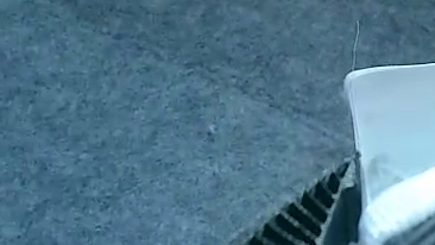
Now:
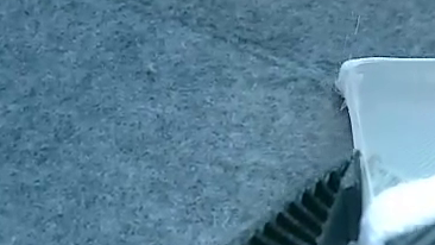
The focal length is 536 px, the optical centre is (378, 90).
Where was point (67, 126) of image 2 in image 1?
[130, 178]
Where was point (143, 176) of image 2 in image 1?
[196, 230]
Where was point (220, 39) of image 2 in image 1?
[275, 108]
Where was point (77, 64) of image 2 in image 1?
[146, 122]
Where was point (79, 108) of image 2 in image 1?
[143, 162]
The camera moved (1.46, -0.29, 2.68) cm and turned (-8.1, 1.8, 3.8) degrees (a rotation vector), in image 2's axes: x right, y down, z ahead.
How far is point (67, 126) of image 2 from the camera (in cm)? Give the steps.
Match in image 1: (130, 178)
Lens distortion: small
Corrected for the turn = (130, 178) rotated by (8.1, -1.8, -3.8) degrees = (117, 119)
Parallax in x = 117 − 67 = 50 px
Pixels from centre = 117 − 378 = -261 px
Depth = (focal length × move right − pixels from centre × move ahead) / parallax = (536 × 1.46 − (-261) × 2.68) / 50 = (782.56 − (-699.48)) / 50 = 1482.04 / 50 = 29.6 cm
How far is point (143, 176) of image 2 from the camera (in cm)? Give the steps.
Match in image 1: (196, 230)
Lens distortion: small
Corrected for the turn = (196, 230) rotated by (8.1, -1.8, -3.8) degrees = (189, 165)
Parallax in x = 189 − 143 = 46 px
Pixels from centre = 189 − 378 = -189 px
Depth = (focal length × move right − pixels from centre × move ahead) / parallax = (536 × 1.46 − (-189) × 2.68) / 46 = (782.56 − (-506.52)) / 46 = 1289.08 / 46 = 28.0 cm
